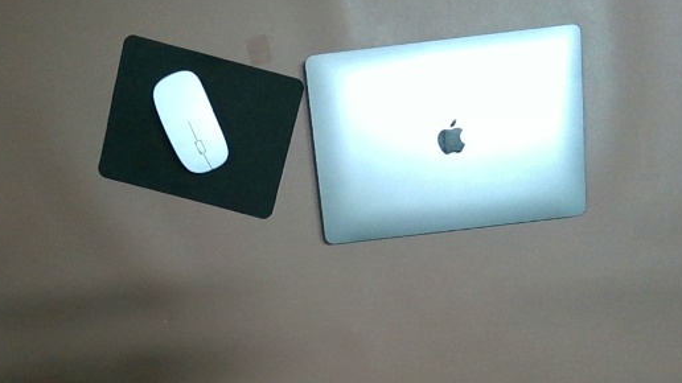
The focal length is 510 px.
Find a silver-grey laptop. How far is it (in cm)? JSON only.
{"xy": [401, 173], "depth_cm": 58.1}
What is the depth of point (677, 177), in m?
0.585
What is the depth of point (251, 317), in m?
0.617
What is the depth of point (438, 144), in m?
0.576
